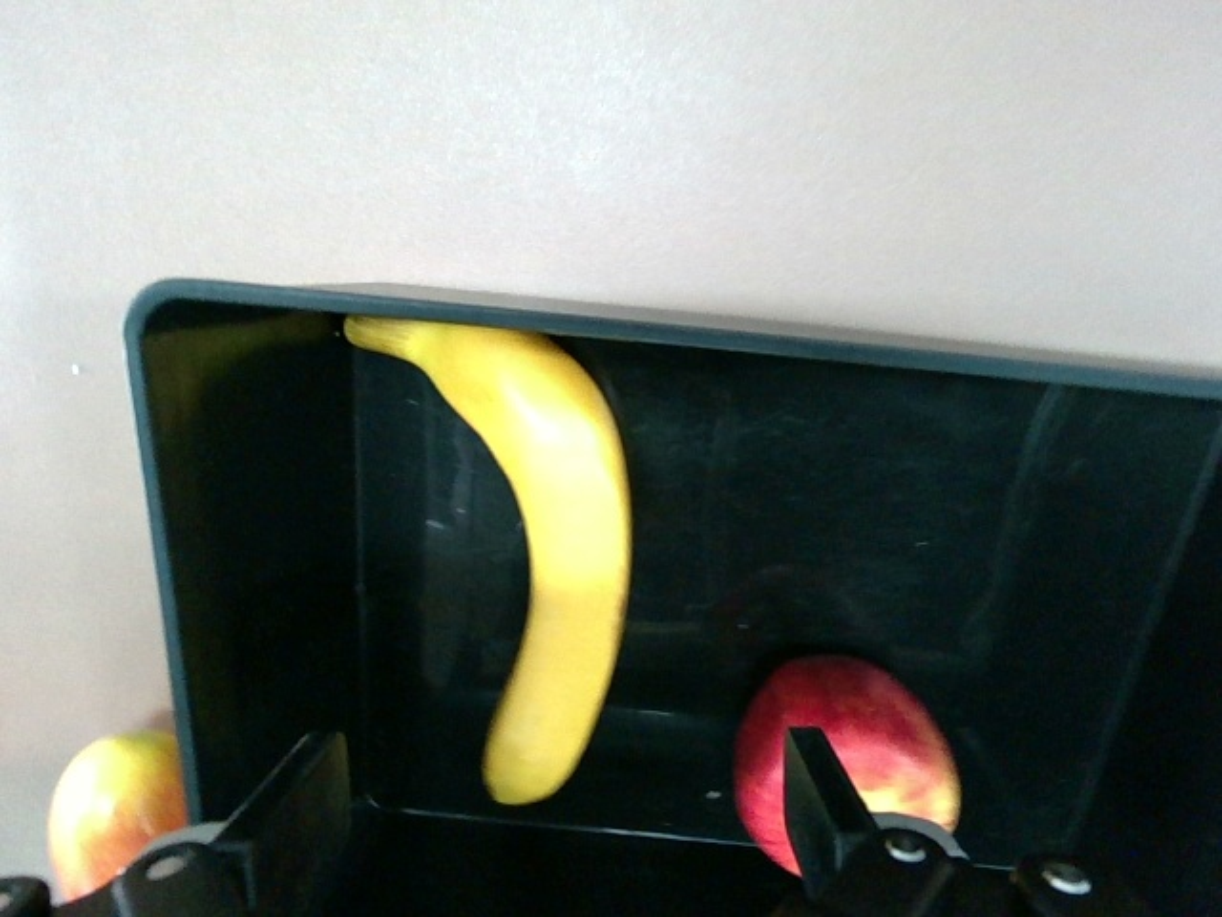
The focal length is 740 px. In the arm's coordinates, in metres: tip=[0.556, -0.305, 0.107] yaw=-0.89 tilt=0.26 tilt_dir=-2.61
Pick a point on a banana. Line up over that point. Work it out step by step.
Banana: at (562, 547)
Spot straight below the gripper: (593, 580)
Error right in the picture ≈ -0.008 m
Error up in the picture ≈ 0.012 m
Picture right, in the arm's axes = (cos(yaw), sin(yaw)) = (cos(-0.89), sin(-0.89)) = (0.629, -0.777)
Picture up, in the arm's axes = (-sin(yaw), cos(yaw)) = (0.777, 0.629)
Move = error right × picture right + error up × picture up = -0.008 × (0.629, -0.777) + 0.012 × (0.777, 0.629) = (0.004, 0.014) m
New position = tip + move = (0.556, -0.305) + (0.004, 0.014) = (0.560, -0.291) m
Length of the move = √(0.004² + 0.014²) = 0.015 m
Lined up already (within 0.02 m)? 0.015 < 0.02, so yes
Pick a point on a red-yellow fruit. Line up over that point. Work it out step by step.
Red-yellow fruit: at (113, 810)
Spot straight below the gripper: (593, 580)
Error right in the picture ≈ -0.180 m
Error up in the picture ≈ -0.094 m
Picture right, in the arm's axes = (cos(yaw), sin(yaw)) = (cos(-0.89), sin(-0.89)) = (0.629, -0.777)
Picture up, in the arm's axes = (-sin(yaw), cos(yaw)) = (0.777, 0.629)
Move = error right × picture right + error up × picture up = -0.180 × (0.629, -0.777) + (-0.094) × (0.777, 0.629) = (-0.186, 0.081) m
New position = tip + move = (0.556, -0.305) + (-0.186, 0.081) = (0.370, -0.224) m
Length of the move = √((-0.186)² + 0.081²) = 0.203 m
Lined up already (within 0.02 m)? 0.203 ≥ 0.02, so no
